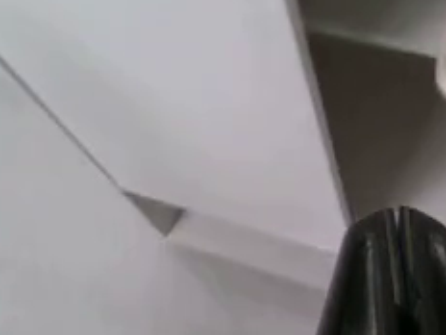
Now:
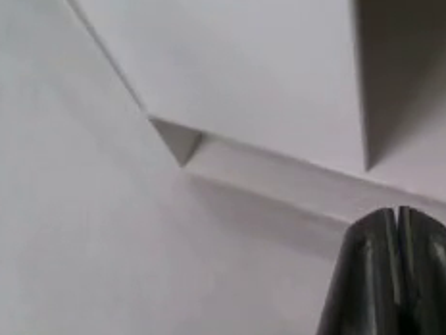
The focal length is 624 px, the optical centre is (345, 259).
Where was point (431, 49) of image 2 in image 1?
[426, 116]
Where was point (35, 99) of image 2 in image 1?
[17, 165]
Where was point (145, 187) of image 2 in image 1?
[125, 261]
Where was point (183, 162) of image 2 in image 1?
[165, 233]
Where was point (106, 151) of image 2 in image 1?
[87, 220]
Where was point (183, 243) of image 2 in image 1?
[164, 322]
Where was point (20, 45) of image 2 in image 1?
[3, 109]
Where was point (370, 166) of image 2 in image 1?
hidden
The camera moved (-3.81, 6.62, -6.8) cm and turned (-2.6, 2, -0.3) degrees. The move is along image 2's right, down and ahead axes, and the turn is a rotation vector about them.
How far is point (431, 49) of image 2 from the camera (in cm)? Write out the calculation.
In image 1: (426, 116)
Lens distortion: small
Corrected for the turn = (426, 116) rotated by (2.6, -2, 0.3) degrees = (406, 87)
Shift in y = 87 - 49 = 38 px
Pixels from centre = 87 - 259 = -172 px
Depth = (focal length × move down - pixels from centre × move ahead) / shift = (624 × 6.62 - (-172) × (-6.8)) / 38 = (4130.88 - 1169.6) / 38 = 2961.28 / 38 = 77.9 cm
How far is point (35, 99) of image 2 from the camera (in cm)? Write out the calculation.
In image 1: (17, 165)
Lens distortion: small
Corrected for the turn = (17, 165) rotated by (2.6, -2, 0.3) degrees = (-14, 132)
Shift in x = -14 - 35 = -49 px
Pixels from centre = -14 - 345 = -359 px
Depth = (focal length × move right - pixels from centre × move ahead) / shift = (624 × (-3.81) - (-359) × (-6.8)) / (-49) = (-2377.44 - 2441.2) / (-49) = -4818.64 / (-49) = 98.3 cm
